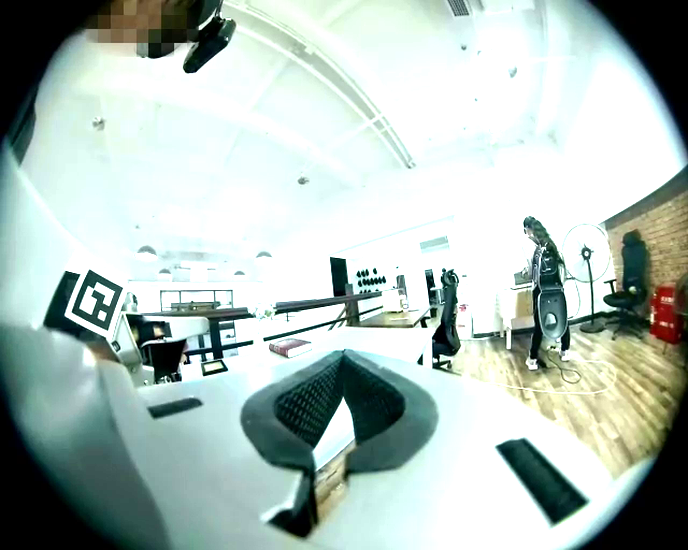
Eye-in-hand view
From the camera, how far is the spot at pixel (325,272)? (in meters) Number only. 4.45
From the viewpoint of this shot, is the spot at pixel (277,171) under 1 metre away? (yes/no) No.
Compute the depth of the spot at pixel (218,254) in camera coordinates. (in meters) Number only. 4.85
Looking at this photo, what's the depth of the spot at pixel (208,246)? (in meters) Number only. 4.52
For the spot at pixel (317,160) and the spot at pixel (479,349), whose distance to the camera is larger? spot at pixel (317,160)
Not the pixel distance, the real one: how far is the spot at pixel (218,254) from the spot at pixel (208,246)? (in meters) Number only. 0.46
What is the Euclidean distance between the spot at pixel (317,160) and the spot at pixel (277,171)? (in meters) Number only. 0.84
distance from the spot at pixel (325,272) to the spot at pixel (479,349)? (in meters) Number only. 3.78
